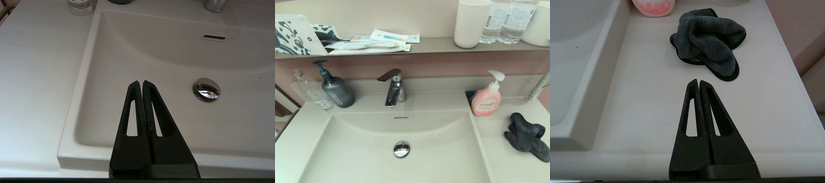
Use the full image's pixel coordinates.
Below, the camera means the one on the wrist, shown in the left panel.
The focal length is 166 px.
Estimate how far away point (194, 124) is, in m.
0.364
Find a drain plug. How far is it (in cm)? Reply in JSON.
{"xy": [207, 89], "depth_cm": 39.7}
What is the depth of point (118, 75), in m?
0.366
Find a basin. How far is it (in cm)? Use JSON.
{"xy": [167, 61], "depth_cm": 43.7}
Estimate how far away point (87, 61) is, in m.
0.285
